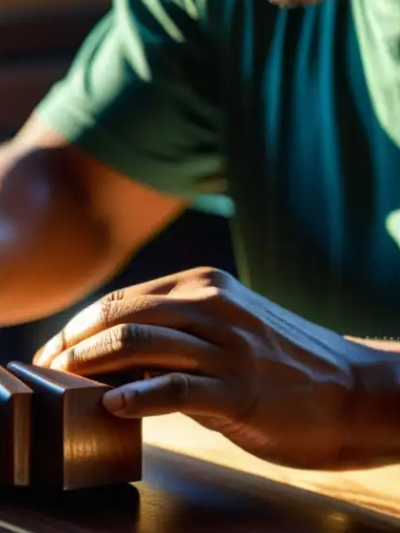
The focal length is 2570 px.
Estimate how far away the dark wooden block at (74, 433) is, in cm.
130.2
